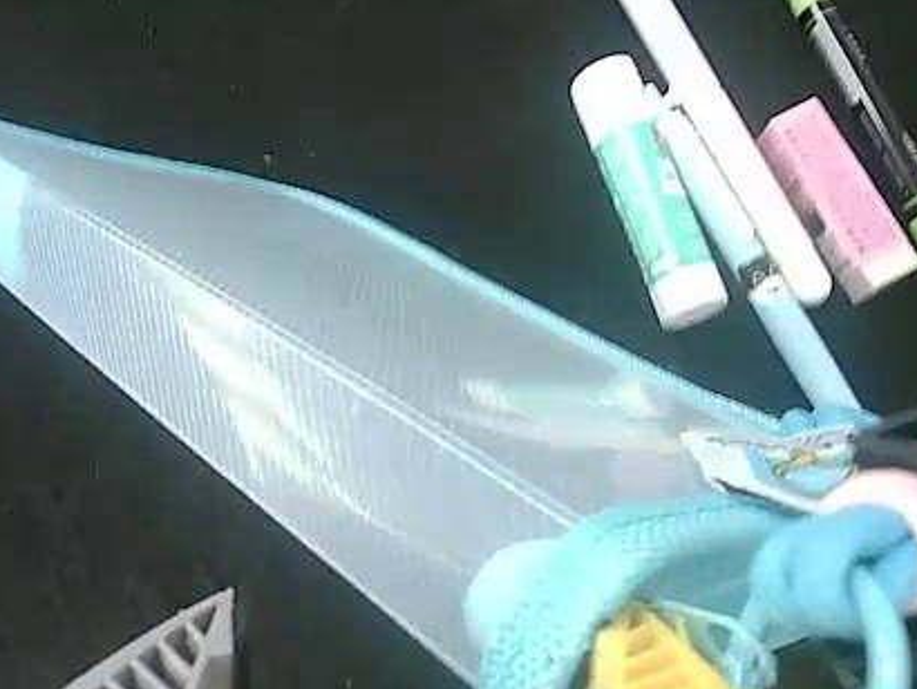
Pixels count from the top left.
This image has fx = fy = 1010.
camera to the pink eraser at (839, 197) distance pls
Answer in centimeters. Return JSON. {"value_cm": 26.2}
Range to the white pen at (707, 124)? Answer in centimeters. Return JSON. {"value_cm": 27.1}
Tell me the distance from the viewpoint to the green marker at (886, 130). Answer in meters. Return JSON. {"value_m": 0.270}
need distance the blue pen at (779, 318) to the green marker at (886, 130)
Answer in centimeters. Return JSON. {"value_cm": 6.0}
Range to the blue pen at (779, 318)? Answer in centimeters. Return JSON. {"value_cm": 26.1}
